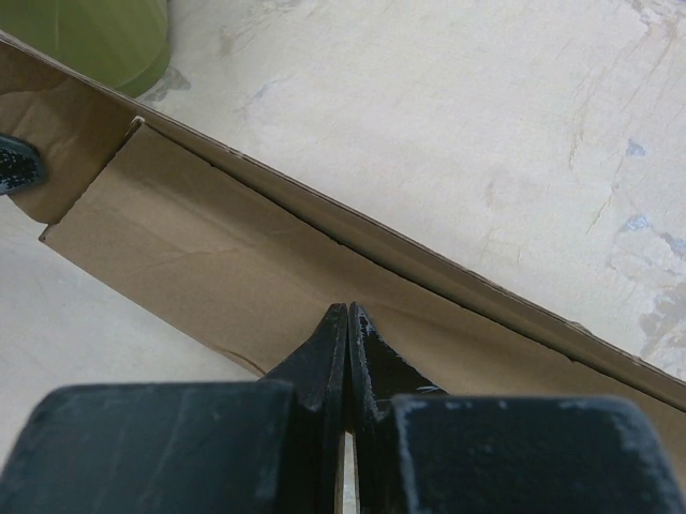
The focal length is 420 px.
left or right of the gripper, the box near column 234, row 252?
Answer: Left
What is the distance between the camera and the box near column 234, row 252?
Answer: 15.6cm
